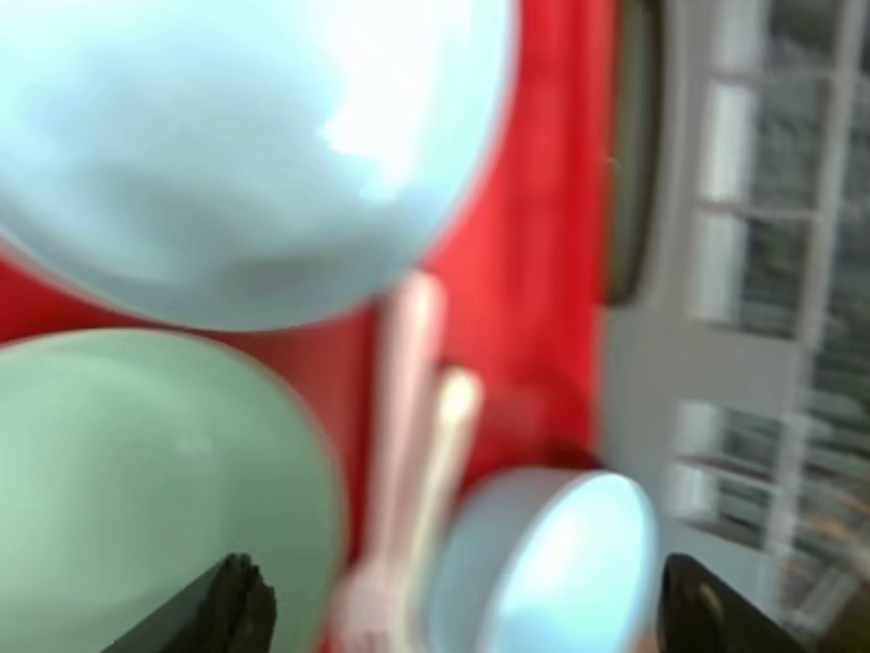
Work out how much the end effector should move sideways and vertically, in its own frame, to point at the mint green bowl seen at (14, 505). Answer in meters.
Left 0.108 meters and down 0.039 meters.
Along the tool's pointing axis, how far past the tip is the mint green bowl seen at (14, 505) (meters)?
About 0.064 meters.
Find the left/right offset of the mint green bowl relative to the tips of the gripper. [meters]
Left 0.108 meters.
